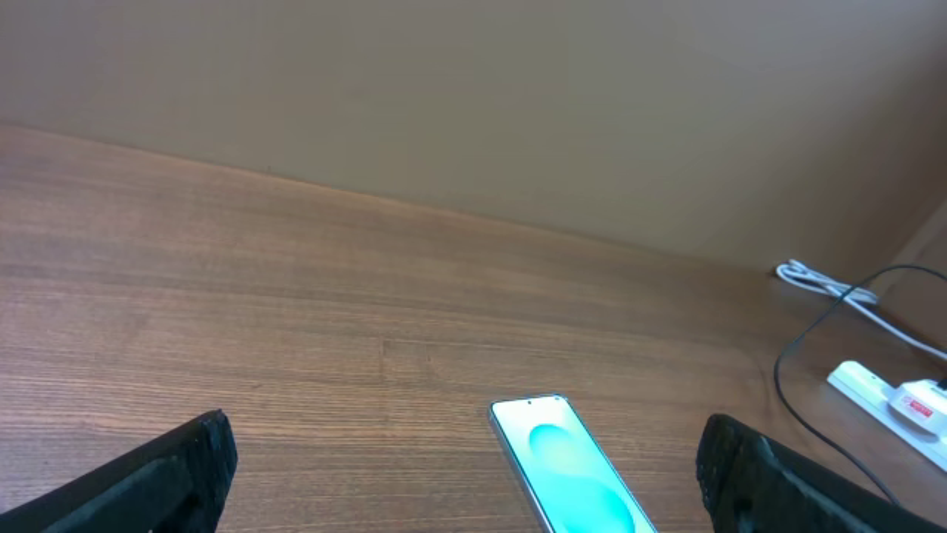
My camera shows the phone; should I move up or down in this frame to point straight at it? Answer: Down.
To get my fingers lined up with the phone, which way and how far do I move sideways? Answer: 0.068 m right.
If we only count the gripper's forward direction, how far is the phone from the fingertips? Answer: 0.138 m.
